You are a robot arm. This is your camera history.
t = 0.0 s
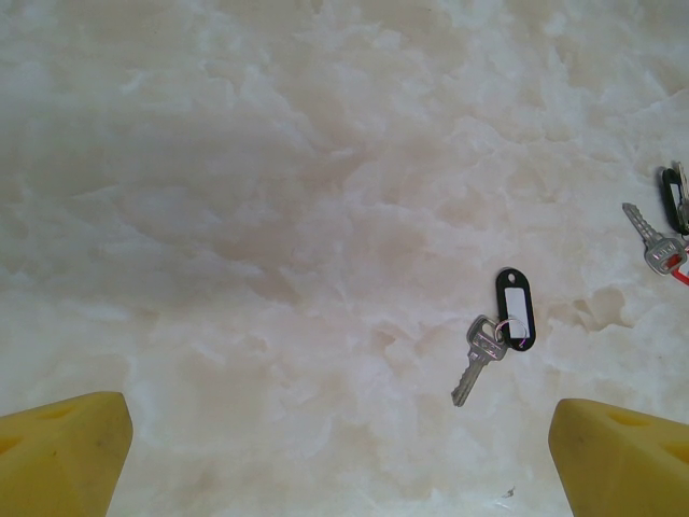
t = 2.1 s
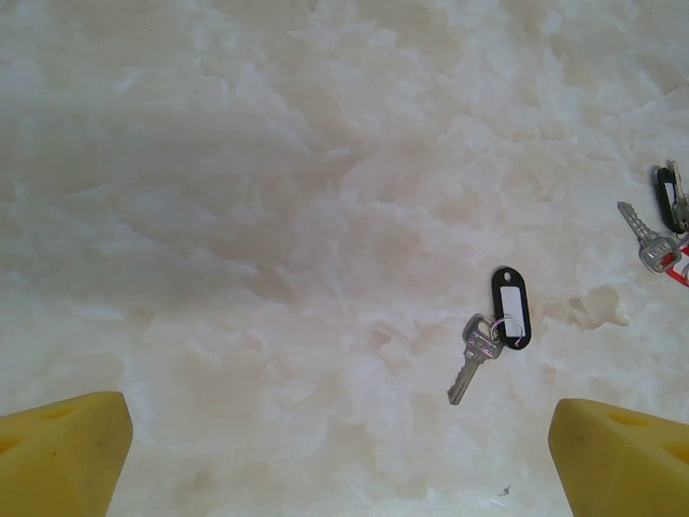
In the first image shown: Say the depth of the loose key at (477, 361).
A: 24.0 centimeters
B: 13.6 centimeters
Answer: A
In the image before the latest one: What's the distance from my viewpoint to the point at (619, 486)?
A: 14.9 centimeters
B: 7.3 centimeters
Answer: B
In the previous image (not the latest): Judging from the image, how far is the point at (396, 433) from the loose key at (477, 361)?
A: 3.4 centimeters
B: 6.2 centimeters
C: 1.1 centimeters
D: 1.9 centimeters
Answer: B
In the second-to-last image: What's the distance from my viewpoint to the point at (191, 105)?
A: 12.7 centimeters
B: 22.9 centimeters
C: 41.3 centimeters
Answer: B
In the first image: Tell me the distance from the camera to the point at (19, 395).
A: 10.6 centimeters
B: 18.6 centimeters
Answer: B
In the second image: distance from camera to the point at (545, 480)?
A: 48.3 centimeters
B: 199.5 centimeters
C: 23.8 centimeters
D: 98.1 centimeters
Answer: C
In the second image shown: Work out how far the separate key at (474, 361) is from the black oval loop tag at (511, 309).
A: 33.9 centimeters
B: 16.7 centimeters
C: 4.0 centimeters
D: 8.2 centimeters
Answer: C
